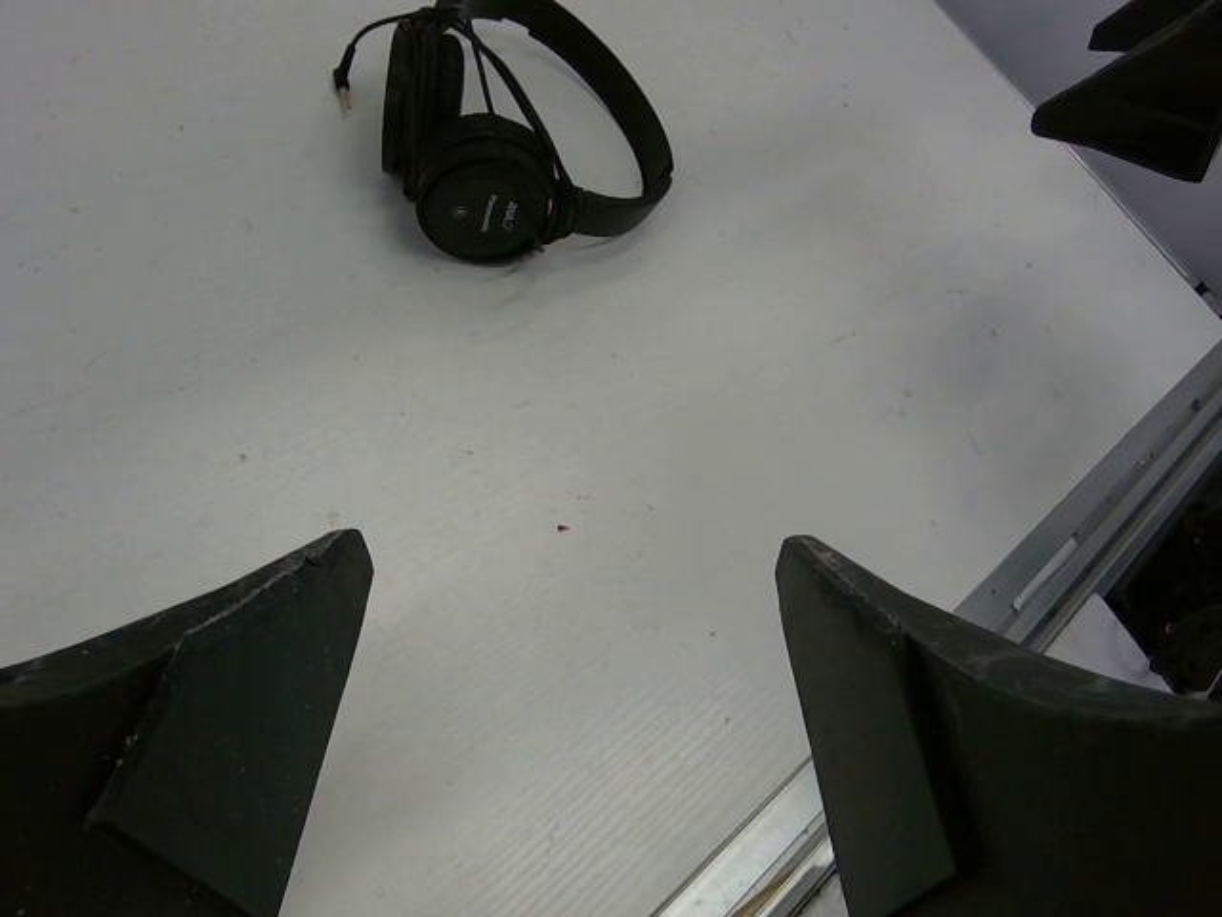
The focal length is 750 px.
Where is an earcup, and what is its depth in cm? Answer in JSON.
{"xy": [426, 58], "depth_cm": 34.0}
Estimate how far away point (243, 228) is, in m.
0.35
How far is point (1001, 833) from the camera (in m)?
0.07
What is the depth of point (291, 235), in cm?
35.6
